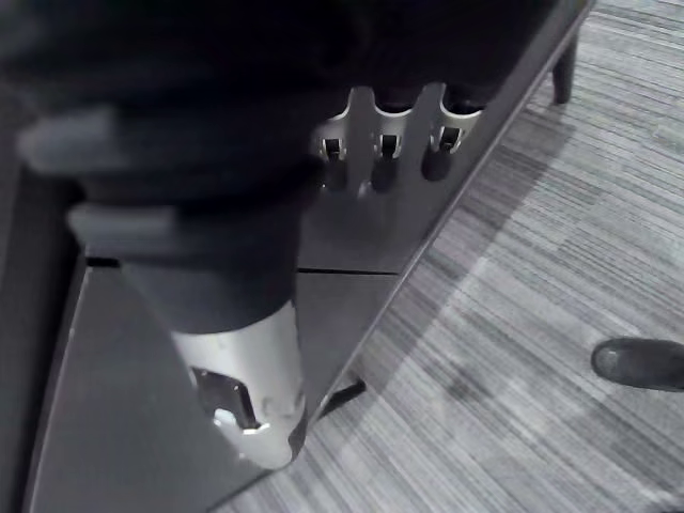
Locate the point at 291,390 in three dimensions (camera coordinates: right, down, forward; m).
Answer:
(-0.009, 0.026, 0.070)

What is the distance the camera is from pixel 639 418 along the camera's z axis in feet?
1.50

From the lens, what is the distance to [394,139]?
0.501ft

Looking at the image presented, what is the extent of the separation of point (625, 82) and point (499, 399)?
21.38 inches

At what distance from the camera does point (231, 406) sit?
6.7cm

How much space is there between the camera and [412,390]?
665mm

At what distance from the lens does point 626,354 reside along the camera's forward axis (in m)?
0.47

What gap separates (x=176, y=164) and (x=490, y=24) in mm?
64

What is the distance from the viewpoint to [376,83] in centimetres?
6.7

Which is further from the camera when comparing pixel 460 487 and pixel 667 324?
pixel 460 487

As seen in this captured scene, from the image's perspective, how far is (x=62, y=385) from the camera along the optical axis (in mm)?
166

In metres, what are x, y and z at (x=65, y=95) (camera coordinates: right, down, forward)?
(-0.034, -0.022, 0.041)

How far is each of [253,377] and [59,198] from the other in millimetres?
112

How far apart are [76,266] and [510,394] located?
2.075 ft

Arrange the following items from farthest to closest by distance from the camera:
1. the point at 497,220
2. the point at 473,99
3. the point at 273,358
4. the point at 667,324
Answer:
the point at 497,220
the point at 667,324
the point at 473,99
the point at 273,358

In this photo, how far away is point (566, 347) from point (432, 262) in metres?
0.26

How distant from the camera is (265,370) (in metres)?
0.06

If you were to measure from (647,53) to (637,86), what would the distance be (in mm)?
49

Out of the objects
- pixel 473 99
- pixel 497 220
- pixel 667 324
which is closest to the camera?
pixel 473 99

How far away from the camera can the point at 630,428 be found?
463mm

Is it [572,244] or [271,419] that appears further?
[572,244]

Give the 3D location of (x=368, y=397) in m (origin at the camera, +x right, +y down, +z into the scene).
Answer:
(0.078, 0.290, 0.725)

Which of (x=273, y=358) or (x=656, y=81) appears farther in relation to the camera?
(x=656, y=81)
